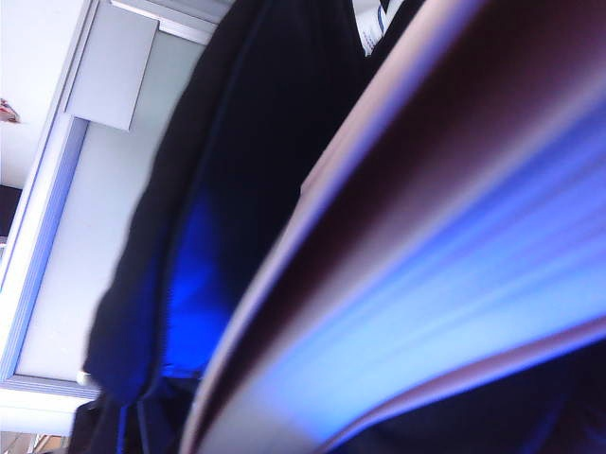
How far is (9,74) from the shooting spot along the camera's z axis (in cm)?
64.0

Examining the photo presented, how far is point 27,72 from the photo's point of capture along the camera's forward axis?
64.5cm

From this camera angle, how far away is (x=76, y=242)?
60.2cm

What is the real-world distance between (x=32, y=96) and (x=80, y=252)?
258 mm

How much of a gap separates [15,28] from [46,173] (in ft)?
0.762

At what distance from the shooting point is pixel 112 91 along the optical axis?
614mm

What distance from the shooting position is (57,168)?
0.581m

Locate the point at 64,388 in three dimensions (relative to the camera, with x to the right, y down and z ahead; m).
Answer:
(-0.323, 0.216, 0.573)

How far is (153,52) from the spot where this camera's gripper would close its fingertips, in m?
0.667

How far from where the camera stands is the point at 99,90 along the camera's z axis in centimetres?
60.9

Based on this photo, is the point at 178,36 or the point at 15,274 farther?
the point at 178,36

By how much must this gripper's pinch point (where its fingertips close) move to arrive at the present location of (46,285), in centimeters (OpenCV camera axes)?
(-34.6, 4.4, 49.1)

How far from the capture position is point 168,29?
2.120ft

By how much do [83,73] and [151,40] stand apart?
10.7 cm

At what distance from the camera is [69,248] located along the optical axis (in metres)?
0.599

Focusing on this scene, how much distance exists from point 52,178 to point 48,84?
17.5cm

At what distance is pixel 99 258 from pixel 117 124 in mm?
192

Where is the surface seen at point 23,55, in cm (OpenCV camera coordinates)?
(-42.2, -25.2, 63.6)

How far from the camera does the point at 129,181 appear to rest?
0.630m

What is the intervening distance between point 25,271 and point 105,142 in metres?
0.205

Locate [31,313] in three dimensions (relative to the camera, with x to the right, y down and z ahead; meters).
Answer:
(-0.370, 0.118, 0.578)
